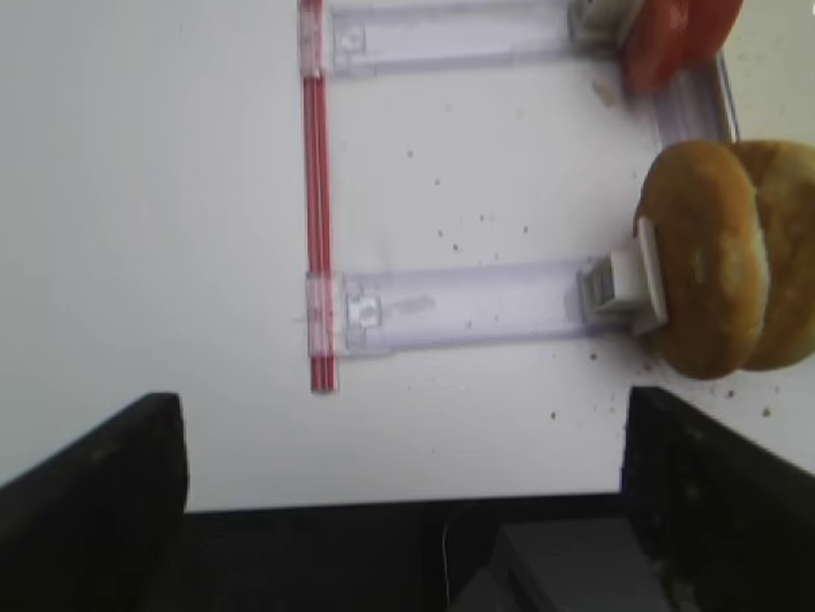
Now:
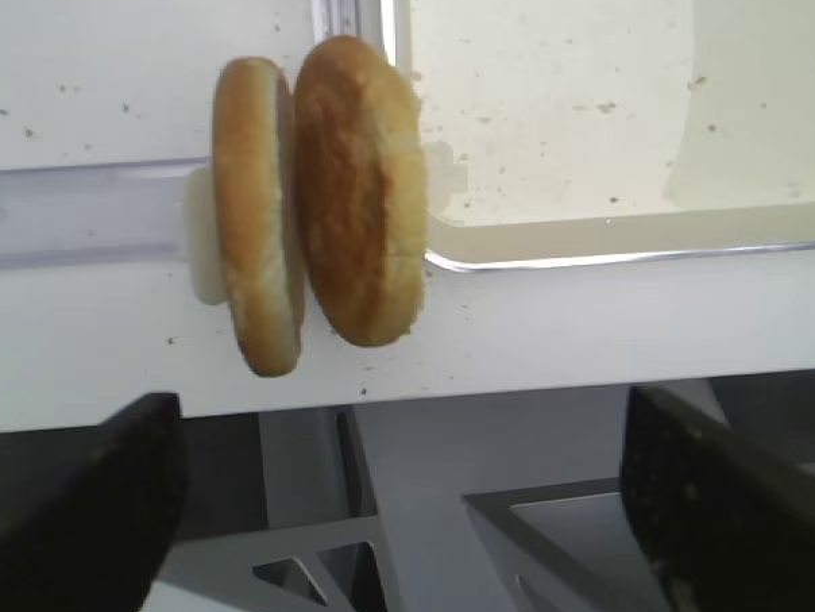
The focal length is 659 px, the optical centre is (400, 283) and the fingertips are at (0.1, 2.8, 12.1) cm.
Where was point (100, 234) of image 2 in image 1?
[504, 318]
